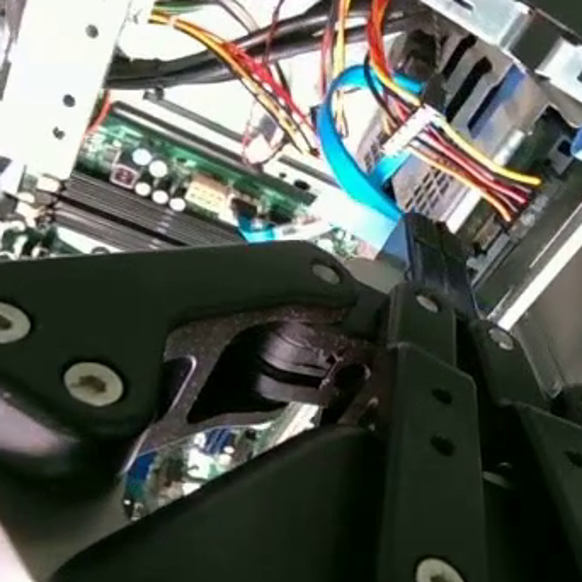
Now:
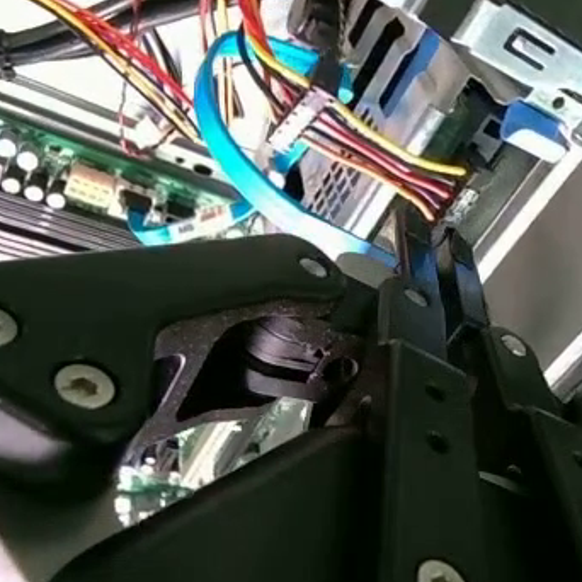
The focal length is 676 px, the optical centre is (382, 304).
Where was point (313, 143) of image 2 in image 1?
[417, 151]
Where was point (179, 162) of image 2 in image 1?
[282, 177]
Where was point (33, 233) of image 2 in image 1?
[153, 232]
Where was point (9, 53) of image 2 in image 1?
[162, 77]
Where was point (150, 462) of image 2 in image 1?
[229, 451]
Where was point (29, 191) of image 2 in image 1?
[156, 195]
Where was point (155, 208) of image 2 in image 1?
[259, 215]
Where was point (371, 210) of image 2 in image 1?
[459, 211]
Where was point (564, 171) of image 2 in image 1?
out of view
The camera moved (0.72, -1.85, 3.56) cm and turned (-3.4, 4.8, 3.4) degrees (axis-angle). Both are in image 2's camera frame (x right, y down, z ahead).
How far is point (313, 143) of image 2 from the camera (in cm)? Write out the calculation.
In image 1: (417, 151)
Lens distortion: small
Without the rotation = (417, 151) rotated by (3.4, -4.8, -3.4) degrees = (350, 108)
Disparity in x = 350 - 313 = 37 px
Pixels from centre = 350 - 382 = -32 px
Depth = (focal length · move right - pixels from centre · move ahead) / disparity = (676 · 0.72 - (-32) · 3.56) / 37 = (486.72 - (-113.92)) / 37 = 600.64 / 37 = 16.2 cm
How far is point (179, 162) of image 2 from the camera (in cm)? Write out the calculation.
In image 1: (282, 177)
Lens distortion: small
Without the rotation = (282, 177) rotated by (3.4, -4.8, -3.4) degrees = (213, 141)
Disparity in x = 213 - 179 = 34 px
Pixels from centre = 213 - 382 = -169 px
Depth = (focal length · move right - pixels from centre · move ahead) / disparity = (676 · 0.72 - (-169) · 3.56) / 34 = (486.72 - (-601.64)) / 34 = 1088.36 / 34 = 32.0 cm
